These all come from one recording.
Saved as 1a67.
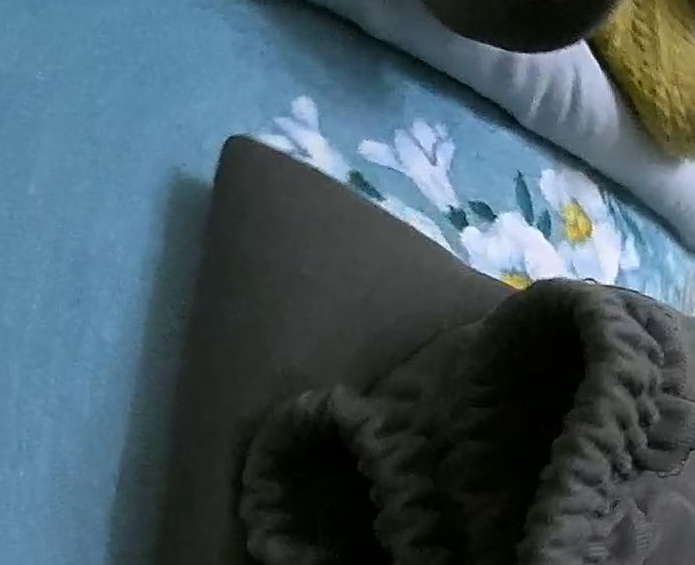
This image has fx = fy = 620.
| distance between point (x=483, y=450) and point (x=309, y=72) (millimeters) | 144 |
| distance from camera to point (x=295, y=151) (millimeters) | 182 |
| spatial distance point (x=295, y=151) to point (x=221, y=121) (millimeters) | 25 |
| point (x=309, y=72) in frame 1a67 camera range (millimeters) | 199 |
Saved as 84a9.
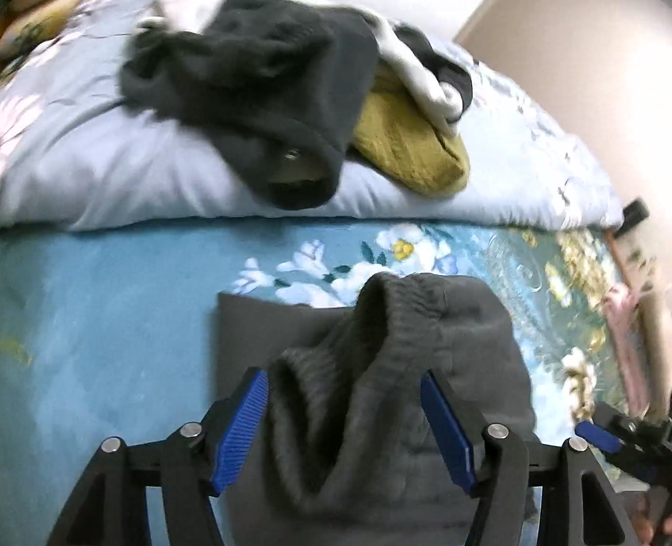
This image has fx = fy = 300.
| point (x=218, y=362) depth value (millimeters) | 184 |
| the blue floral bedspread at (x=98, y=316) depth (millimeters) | 173 |
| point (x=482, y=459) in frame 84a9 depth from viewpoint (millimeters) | 59 |
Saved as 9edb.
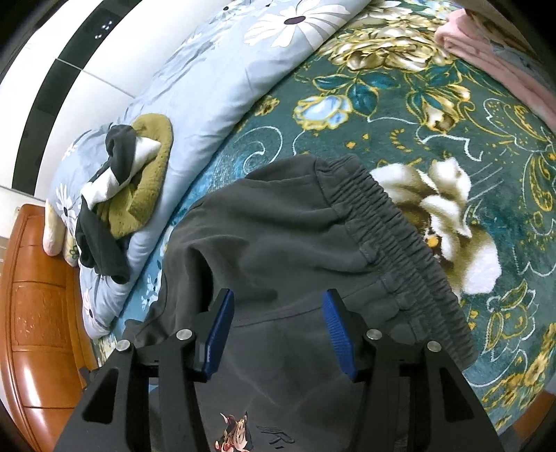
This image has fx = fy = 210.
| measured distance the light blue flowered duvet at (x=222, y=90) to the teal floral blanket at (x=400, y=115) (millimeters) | 272 |
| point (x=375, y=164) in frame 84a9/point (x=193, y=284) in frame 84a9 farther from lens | point (x=375, y=164) in frame 84a9 |
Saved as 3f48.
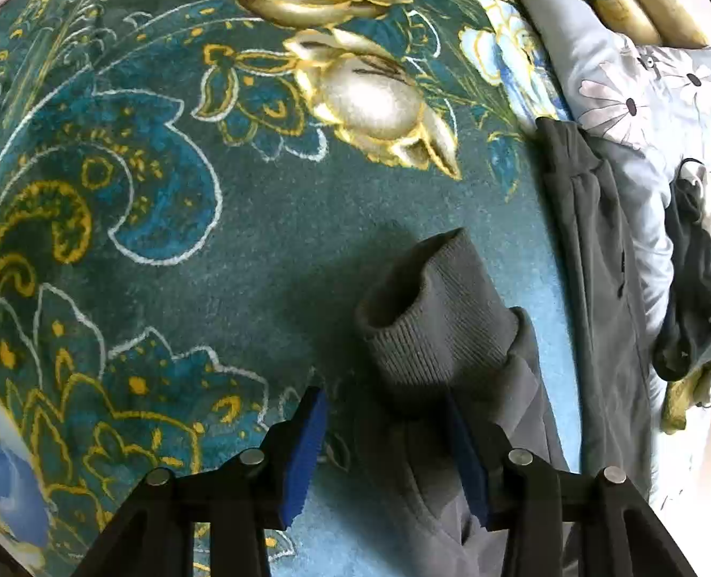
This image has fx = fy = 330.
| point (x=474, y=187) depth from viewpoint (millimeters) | 198 |
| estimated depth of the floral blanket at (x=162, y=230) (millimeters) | 120 |
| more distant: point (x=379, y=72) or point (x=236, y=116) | point (x=379, y=72) |
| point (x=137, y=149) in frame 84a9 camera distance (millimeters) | 193 |
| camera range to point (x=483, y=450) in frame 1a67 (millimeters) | 101 |
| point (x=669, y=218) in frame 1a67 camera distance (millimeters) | 387 |
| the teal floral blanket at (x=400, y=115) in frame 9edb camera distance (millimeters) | 179 |
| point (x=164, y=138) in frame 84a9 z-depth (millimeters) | 204 |
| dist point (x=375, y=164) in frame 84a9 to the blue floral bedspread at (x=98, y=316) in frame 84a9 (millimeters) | 294 |
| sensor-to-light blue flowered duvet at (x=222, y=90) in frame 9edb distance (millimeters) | 284 |
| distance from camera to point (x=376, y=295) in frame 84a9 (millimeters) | 180 |
